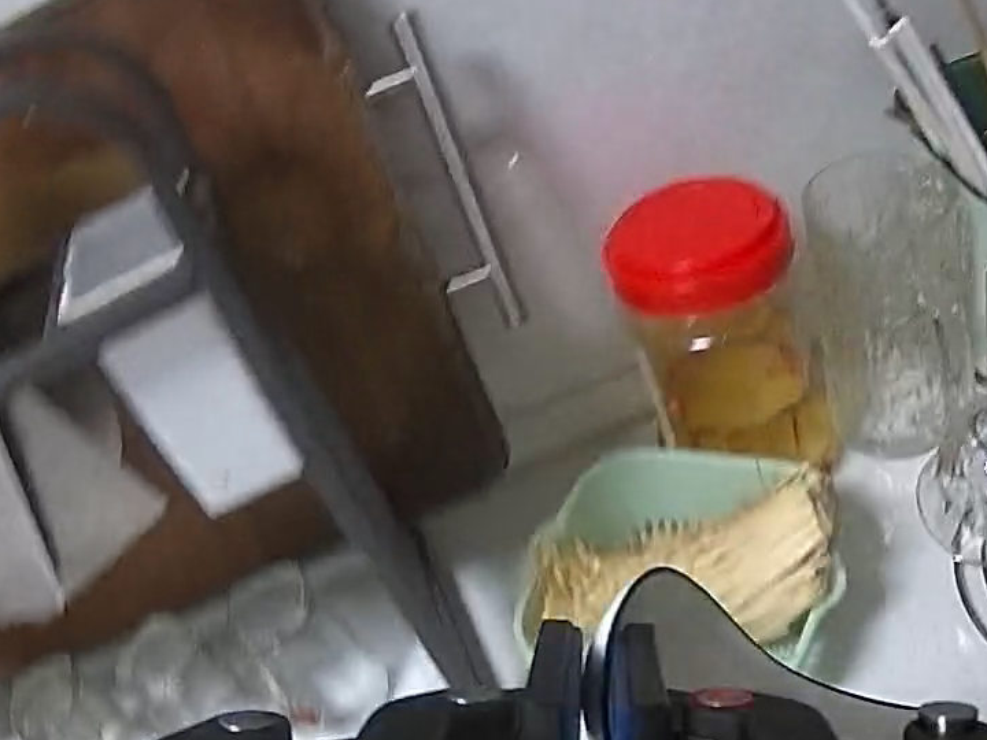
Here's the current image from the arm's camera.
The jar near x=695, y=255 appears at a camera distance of 0.466 meters.
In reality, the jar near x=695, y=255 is 0.074 meters wide.
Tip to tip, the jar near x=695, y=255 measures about 0.139 meters.
